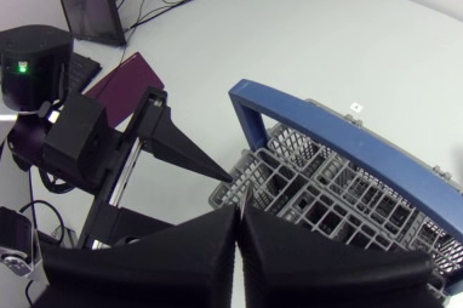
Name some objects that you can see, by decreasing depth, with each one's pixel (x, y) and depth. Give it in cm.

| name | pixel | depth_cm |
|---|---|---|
| black keyboard | [83, 69] | 75.8 |
| maroon folder | [120, 91] | 63.5 |

